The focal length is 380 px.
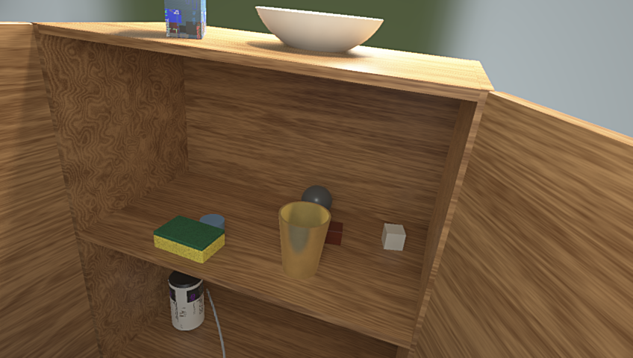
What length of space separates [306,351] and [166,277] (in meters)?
0.338

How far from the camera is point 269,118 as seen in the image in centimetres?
69.5

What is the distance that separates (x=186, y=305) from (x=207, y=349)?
0.096 metres

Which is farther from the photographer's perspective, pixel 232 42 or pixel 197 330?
pixel 197 330

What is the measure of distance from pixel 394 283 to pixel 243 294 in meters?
0.471

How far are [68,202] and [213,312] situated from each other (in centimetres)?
41.3

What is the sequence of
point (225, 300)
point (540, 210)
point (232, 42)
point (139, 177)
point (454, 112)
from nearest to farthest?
1. point (540, 210)
2. point (232, 42)
3. point (454, 112)
4. point (139, 177)
5. point (225, 300)

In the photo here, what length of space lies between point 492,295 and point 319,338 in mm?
570

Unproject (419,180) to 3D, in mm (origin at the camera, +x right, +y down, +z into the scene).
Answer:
(176, 2, 643)

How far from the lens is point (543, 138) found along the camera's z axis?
256mm

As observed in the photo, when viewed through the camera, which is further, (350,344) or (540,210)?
(350,344)

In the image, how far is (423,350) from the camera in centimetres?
41.8

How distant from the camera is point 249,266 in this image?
0.536 metres

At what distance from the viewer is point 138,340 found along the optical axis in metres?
0.754

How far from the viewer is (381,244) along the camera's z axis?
0.620 meters

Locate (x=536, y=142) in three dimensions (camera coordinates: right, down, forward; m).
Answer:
(0.153, -0.026, 0.262)

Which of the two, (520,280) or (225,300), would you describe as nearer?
(520,280)

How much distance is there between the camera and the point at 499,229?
0.977 ft

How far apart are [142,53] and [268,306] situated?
59.0 centimetres

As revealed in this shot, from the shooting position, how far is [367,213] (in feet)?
2.296

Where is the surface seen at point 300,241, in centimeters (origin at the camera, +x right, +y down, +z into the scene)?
(-2.1, 8.1, 48.6)

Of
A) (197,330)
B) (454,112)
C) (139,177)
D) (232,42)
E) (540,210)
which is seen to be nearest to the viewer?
(540,210)

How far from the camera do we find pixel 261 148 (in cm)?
72.4
